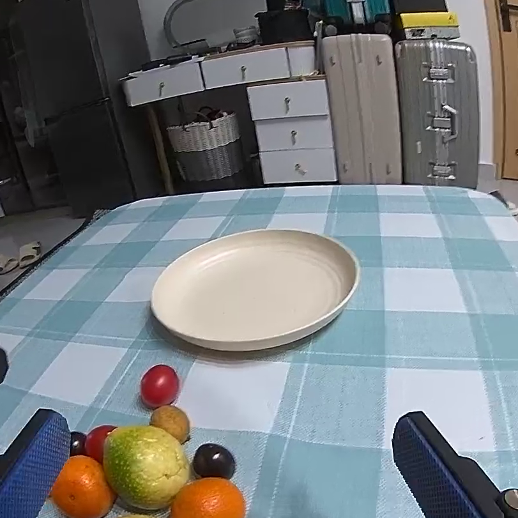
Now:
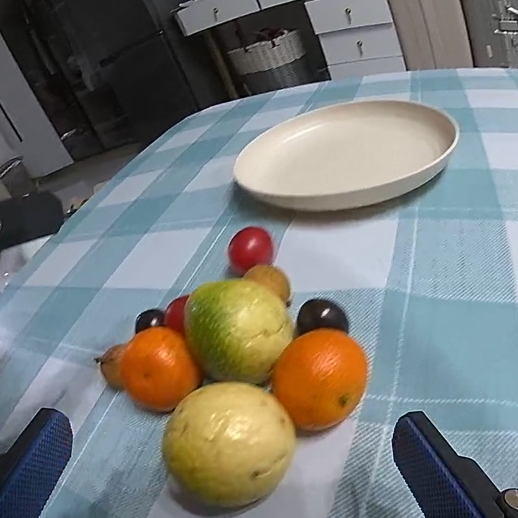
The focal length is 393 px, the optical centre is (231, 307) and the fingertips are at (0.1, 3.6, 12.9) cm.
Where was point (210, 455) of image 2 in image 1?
out of view
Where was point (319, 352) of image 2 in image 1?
[207, 498]
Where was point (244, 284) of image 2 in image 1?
[151, 433]
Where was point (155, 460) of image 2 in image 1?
out of view
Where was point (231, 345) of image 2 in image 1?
[140, 484]
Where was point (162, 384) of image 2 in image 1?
[85, 503]
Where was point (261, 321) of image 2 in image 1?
[164, 467]
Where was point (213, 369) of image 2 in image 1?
[124, 496]
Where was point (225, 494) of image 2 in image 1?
out of view
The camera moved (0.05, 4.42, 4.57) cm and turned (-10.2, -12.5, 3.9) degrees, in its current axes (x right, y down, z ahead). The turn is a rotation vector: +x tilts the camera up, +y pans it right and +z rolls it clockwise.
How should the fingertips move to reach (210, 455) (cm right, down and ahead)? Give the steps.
Same point in image 1: out of view, so can't triangulate
Depth by eye ≈ 12.2 cm
Right of the camera ≈ -0.7 cm
Down from the camera ≈ 4.8 cm
Offset = (right, down, depth) − fingertips = (-0.7, 4.8, 12.2) − (0.1, 3.6, 12.9) = (-0.8, 1.2, -0.7) cm
Between the fingers? yes
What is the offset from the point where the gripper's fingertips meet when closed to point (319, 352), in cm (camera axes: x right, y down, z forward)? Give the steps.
Same point in image 1: (207, 498)
Lens distortion: too large to triangulate
Depth by eye ≈ 14.3 cm
Right of the camera = (x − centre x) × depth ÷ focal length = (319 − 231) × 14.3 ÷ 393 = 3.2 cm
Down from the camera = (y − centre y) × depth ÷ focal length = (352 − 307) × 14.3 ÷ 393 = 1.6 cm
Offset = (right, down, depth) − fingertips = (3.2, 1.6, 14.3) − (0.1, 3.6, 12.9) = (3.1, -2.0, 1.4) cm
Between the fingers? no
